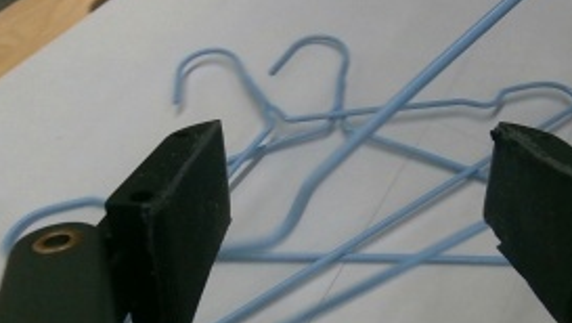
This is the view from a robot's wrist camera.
In the actual world, the spot at pixel 533,15 is how far from the spot at pixel 99,196? Roughly is fine.
Answer:
approximately 15 in
Compare the spot at pixel 304,168 with the spot at pixel 533,15: which one is closer to the camera?
Answer:
the spot at pixel 304,168
how far the spot at pixel 304,168 from the spot at pixel 344,42
Roughly is fine.
Answer:
approximately 5 in
Is the spot at pixel 403,76 in excess of 30 in from the lens?
Answer:
no
